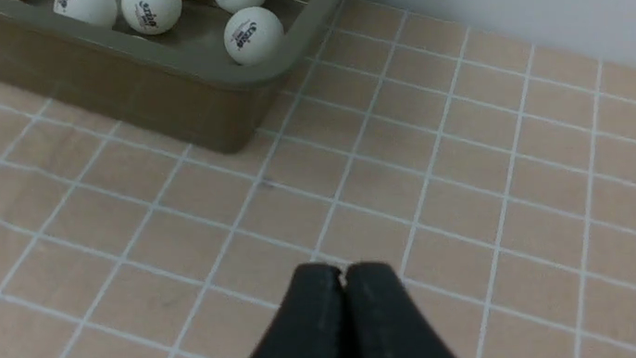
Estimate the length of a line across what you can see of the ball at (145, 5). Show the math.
Real span ≈ 3.9 cm
Edges: (120, 5), (180, 5)
Apparent span = 180 - 120 = 60 px
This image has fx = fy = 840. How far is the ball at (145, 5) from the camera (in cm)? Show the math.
Depth = focal length × real span / apparent span = 840 × 3.9 / 60 = 54.6 cm
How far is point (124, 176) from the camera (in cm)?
48.7
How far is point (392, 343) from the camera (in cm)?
9.1
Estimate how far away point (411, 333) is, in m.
0.093
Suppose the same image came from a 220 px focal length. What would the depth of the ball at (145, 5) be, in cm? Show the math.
Depth = focal length × real span / apparent span = 220 × 3.9 / 60 = 14.3 cm
